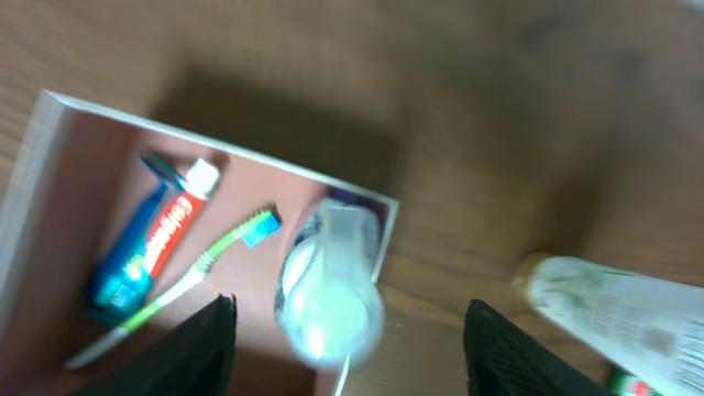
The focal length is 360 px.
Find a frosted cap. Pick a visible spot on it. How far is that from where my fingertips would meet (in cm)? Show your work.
Where the fingertips would meet: pixel (347, 327), depth ≈ 9.5 cm
Frosted cap: pixel (204, 174), depth ≈ 26.1 cm
Forward = object depth - fingertip depth = 26.1 - 9.5 = 16.6 cm
Right of the fingertips ≈ -10.6 cm
Down from the fingertips ≈ -5.1 cm
Distance = √(forward² + right² + down²) = √(16.6² + (-10.6)² + (-5.1)²) = 20.3 cm
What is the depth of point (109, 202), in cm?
26.5
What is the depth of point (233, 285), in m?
0.282
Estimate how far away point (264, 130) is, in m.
0.283
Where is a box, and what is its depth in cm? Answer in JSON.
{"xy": [81, 182], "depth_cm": 22.3}
